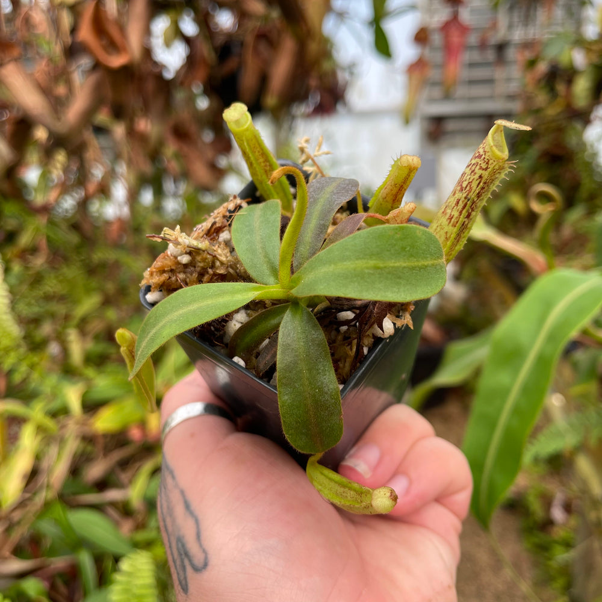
Can you measure pixel [283, 459] to the nepenthes plant seen at [314, 280]? Round it.
approx. 8 cm
Can you measure pixel [262, 228] to pixel [335, 323]? Round it.
approx. 3 cm
Give me the range from the camera to the nepenthes plant seen at [314, 280]. Round it.
approx. 13 cm
How far off is pixel [335, 323] from whoever took this picture? Round it.
approx. 16 cm
Depth estimate for pixel [283, 459], please. Round it.
approx. 19 cm
How far back from the lens is pixel [467, 215]? Round it.
approx. 14 cm
